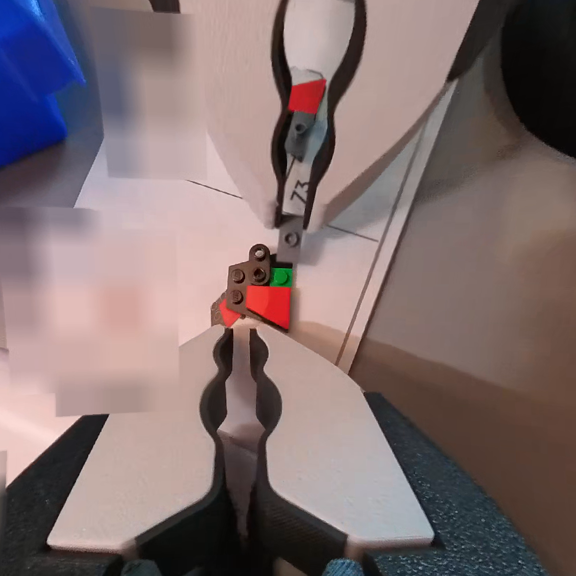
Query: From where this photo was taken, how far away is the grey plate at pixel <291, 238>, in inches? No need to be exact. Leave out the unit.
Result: 6
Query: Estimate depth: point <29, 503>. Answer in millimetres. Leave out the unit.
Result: 59
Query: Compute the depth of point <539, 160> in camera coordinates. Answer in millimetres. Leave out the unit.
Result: 174
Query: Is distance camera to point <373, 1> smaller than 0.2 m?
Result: Yep.
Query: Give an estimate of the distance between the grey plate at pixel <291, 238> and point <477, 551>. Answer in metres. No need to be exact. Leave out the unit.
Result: 0.11
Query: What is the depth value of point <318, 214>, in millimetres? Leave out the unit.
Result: 133
